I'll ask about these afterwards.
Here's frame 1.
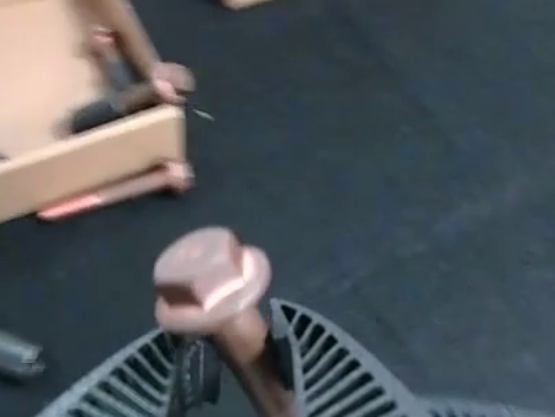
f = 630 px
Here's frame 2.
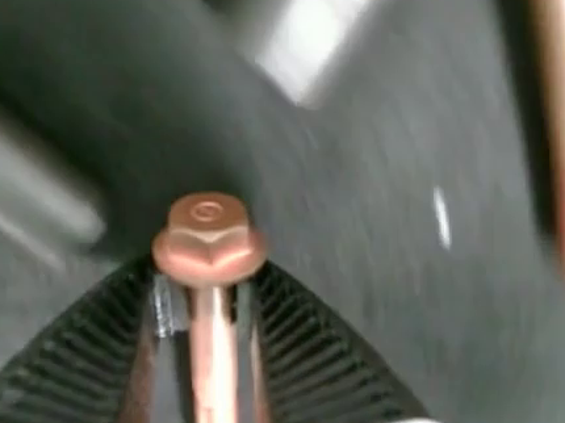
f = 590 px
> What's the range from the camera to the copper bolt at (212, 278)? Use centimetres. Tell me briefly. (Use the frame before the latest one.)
Roughly 10.9 cm from the viewpoint.
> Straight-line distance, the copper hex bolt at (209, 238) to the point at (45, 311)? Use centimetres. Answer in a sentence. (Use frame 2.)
My estimate is 5.2 cm.
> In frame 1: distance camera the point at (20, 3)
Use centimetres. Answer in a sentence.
The point at (20, 3) sits about 42.3 cm away.
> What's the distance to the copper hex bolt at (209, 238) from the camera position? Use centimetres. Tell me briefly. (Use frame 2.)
Maybe 10.7 cm.
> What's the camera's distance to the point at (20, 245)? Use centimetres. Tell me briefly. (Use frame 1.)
Roughly 32.6 cm.
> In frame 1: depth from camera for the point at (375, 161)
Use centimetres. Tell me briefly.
37.3 cm, roughly.
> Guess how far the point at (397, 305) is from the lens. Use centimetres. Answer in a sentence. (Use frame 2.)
It's roughly 13.3 cm from the lens.
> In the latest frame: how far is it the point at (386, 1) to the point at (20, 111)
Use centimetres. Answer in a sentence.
They're about 6.8 cm apart.
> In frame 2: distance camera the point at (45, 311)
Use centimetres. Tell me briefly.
Around 13.4 cm.
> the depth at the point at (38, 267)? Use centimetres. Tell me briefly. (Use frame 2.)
12.7 cm or so.
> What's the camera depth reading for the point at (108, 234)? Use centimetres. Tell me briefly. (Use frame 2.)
Around 12.2 cm.
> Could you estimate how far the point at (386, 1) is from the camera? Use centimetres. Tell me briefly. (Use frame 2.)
Approximately 9.8 cm.
